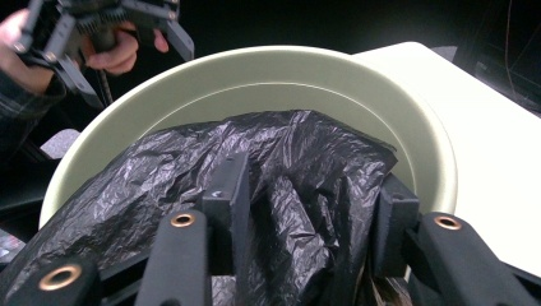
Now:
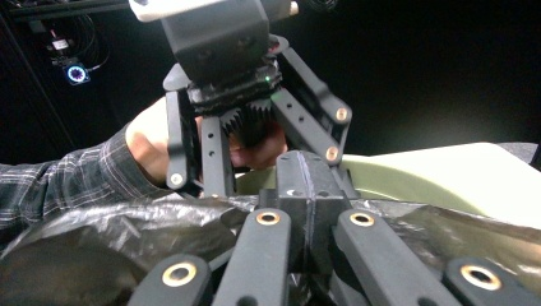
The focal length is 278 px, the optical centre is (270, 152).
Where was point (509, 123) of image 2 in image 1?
[436, 27]
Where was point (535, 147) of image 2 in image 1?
[455, 50]
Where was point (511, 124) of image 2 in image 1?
[437, 28]
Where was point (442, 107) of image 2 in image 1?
[377, 15]
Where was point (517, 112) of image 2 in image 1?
[443, 16]
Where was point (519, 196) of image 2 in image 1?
[437, 88]
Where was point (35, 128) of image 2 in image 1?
out of view
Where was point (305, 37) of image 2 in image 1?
out of view
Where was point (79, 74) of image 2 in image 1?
out of view
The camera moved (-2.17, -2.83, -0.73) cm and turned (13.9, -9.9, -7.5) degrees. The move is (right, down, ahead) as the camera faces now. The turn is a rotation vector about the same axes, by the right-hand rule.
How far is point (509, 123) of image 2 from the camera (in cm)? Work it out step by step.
Match in image 1: (436, 27)
Lens distortion: small
Without the rotation = (436, 27) rotated by (-13.9, 9.9, 7.5) degrees = (506, 117)
Shift in y = 117 − 123 = -6 px, too small to triangulate
Depth by eye ≈ 129.4 cm
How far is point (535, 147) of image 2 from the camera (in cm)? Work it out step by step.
Match in image 1: (455, 50)
Lens distortion: small
Without the rotation = (455, 50) rotated by (-13.9, 9.9, 7.5) degrees = (531, 142)
Shift in y = 142 − 147 = -5 px, too small to triangulate
Depth by eye ≈ 136.0 cm
